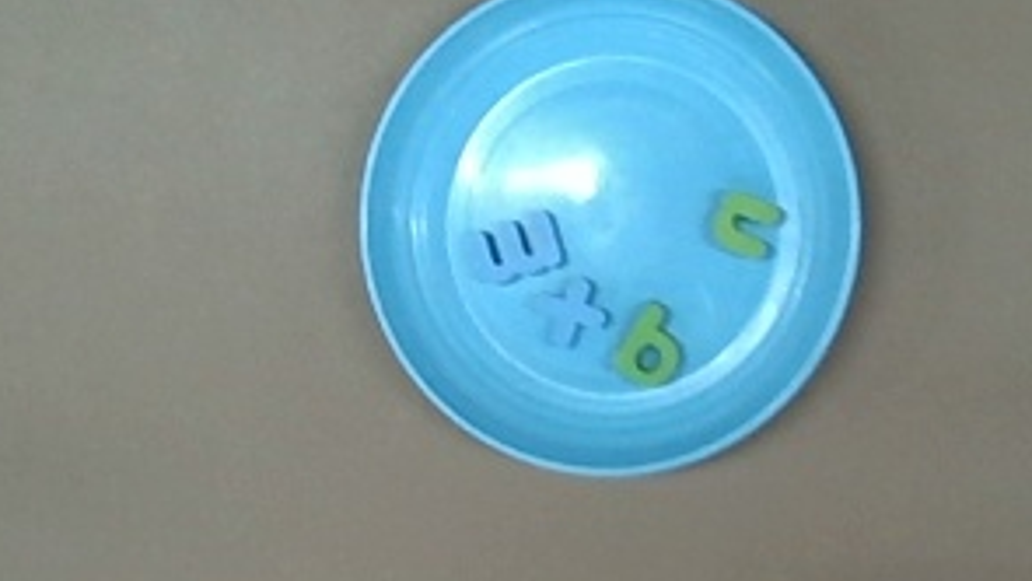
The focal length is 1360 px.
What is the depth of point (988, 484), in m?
0.56
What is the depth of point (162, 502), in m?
0.60
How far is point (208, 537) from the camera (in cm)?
60.1
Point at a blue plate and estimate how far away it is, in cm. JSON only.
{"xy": [610, 215], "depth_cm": 56.0}
